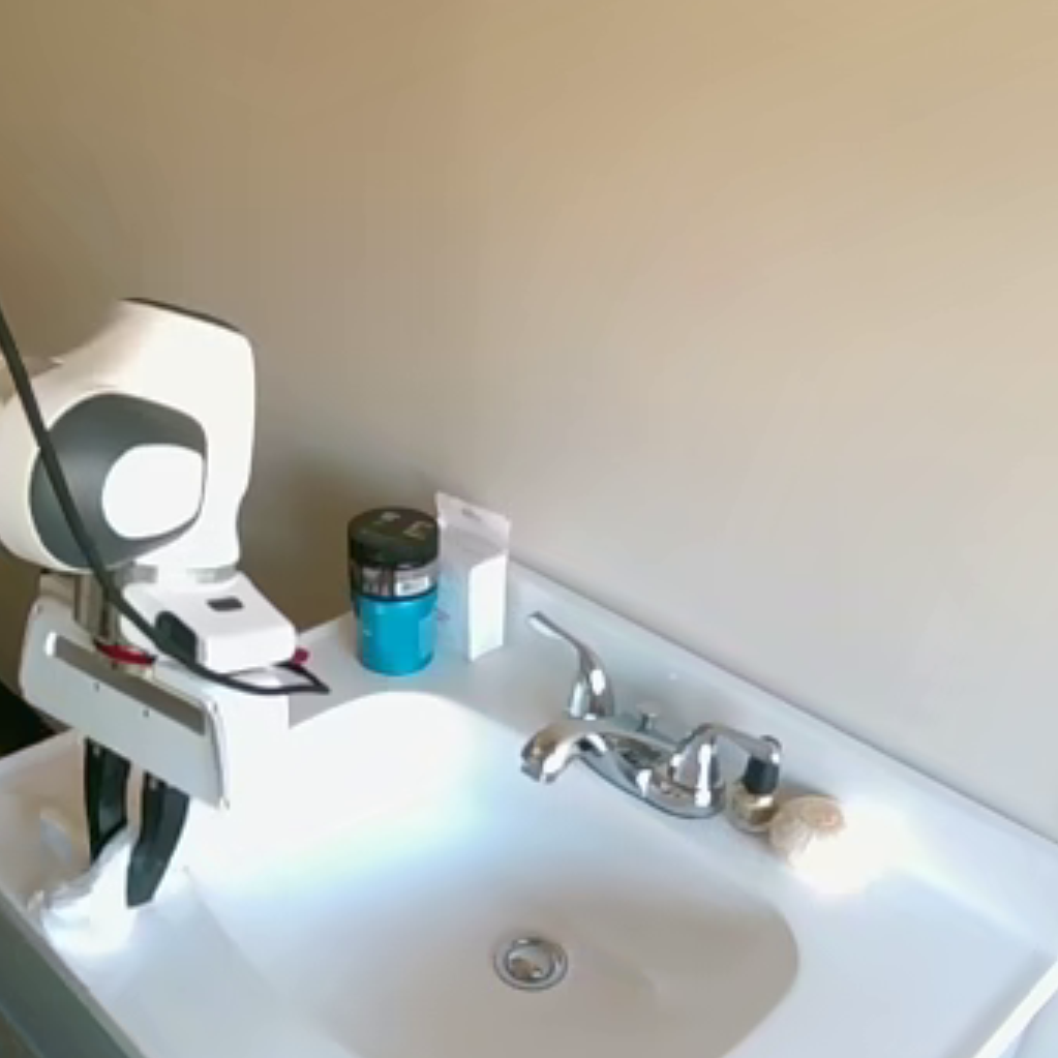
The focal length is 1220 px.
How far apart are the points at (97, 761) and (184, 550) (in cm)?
16.3
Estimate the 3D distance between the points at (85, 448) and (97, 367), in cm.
5.2
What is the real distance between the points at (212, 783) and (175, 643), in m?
0.079
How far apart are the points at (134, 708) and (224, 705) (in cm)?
8.4
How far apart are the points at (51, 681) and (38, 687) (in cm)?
1.5
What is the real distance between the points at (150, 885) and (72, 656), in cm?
14.5
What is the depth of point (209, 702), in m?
0.641
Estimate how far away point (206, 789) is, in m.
0.665
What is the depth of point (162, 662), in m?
0.656
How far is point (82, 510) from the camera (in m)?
0.551
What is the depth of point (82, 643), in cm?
71.9
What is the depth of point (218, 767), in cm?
65.4
